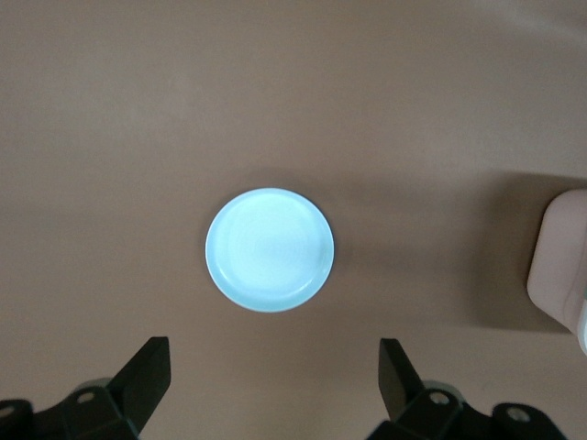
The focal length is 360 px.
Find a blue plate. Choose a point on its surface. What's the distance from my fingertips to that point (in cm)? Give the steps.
Where the fingertips would meet: at (274, 358), depth ~ 16.4 cm
Blue plate: at (268, 249), depth ~ 52.9 cm
Forward = object depth - fingertip depth = 52.9 - 16.4 = 36.5 cm
Right of the fingertips ~ -3.1 cm
Down from the fingertips ~ -2.4 cm
Straight-line distance = sqrt(forward**2 + right**2 + down**2) = sqrt(36.5**2 + (-3.1)**2 + (-2.4)**2) = 36.7 cm
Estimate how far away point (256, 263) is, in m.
0.532
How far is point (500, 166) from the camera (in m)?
0.532
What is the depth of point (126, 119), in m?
0.482
